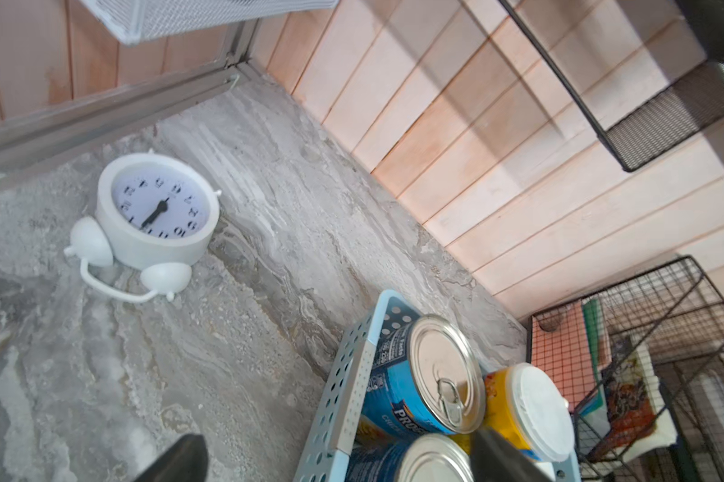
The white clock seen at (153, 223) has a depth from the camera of 24 cm.
